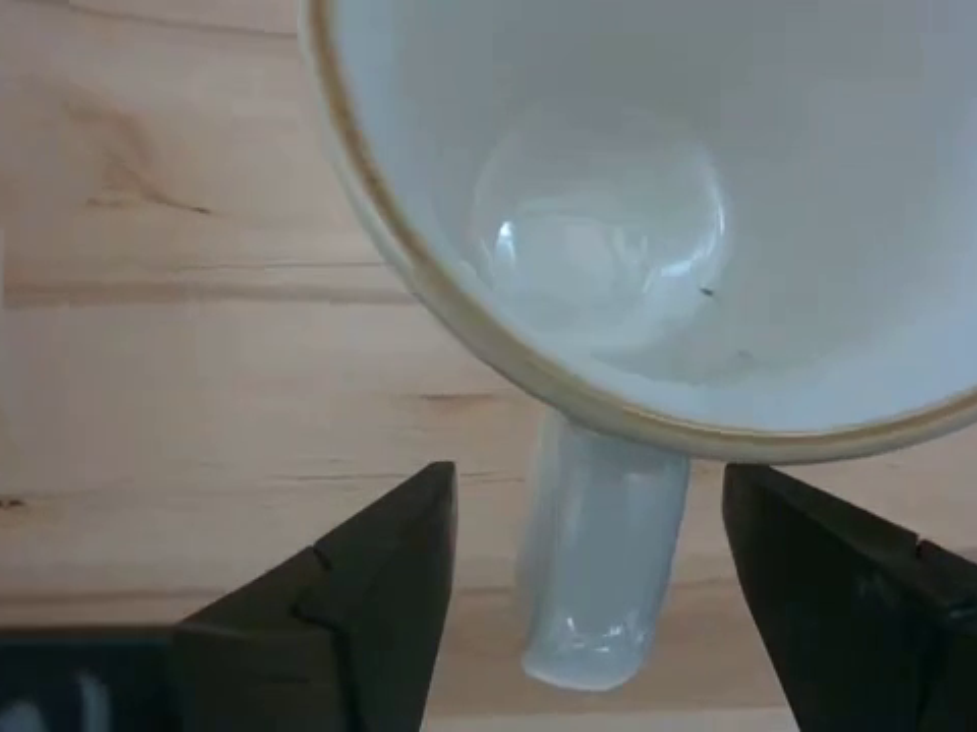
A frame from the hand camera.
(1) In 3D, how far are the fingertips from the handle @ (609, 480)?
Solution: 29 mm
